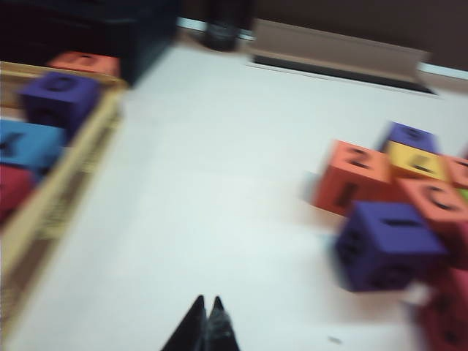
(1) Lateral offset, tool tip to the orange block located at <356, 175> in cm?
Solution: 10.9 cm to the right.
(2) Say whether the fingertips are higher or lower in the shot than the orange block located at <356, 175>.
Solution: Lower.
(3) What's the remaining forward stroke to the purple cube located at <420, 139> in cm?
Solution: 27.7 cm.
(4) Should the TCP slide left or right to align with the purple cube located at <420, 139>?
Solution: Right.
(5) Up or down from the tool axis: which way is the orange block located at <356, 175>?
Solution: Down.
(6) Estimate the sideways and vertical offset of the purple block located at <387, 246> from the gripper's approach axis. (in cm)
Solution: 10.8 cm to the right and 7.1 cm down.
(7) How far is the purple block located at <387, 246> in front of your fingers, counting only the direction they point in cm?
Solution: 11.0 cm.
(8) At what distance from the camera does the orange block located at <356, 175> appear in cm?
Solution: 29.1 cm.
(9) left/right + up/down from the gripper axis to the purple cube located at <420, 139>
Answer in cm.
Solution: 20.4 cm to the right and 6.2 cm down.
